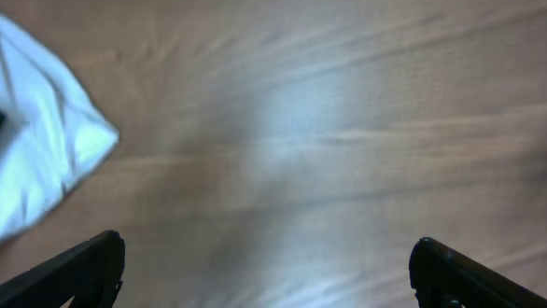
The Euclidean distance from the gripper fingertips to the cloth seen at (56, 140) is 0.278 meters.
